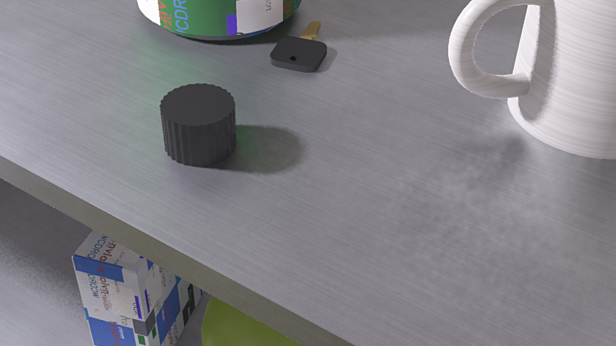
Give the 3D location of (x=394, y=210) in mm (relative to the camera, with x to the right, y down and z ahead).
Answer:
(33, 14, 297)

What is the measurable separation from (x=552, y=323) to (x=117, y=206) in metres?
0.16

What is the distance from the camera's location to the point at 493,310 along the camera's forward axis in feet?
0.85

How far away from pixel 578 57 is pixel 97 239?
10.53 inches

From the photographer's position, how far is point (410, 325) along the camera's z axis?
255mm

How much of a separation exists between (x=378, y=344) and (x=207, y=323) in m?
0.21

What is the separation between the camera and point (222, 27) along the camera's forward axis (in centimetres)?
37.9

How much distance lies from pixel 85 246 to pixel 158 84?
0.382ft

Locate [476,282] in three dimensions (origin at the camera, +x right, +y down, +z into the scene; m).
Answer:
(0.058, 0.038, 0.270)

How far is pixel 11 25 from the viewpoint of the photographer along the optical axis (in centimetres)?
39.7

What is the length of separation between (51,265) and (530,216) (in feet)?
1.19

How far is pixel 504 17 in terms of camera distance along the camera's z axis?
415 mm

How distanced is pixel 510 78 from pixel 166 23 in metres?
0.17

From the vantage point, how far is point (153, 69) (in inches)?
14.52

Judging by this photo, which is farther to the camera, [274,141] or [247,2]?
[247,2]

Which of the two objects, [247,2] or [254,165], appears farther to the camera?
[247,2]

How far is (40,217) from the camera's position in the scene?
1.902ft

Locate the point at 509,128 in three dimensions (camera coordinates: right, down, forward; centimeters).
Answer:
(8.8, -2.0, 33.9)

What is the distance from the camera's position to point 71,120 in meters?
0.34

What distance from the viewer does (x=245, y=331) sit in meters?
0.42
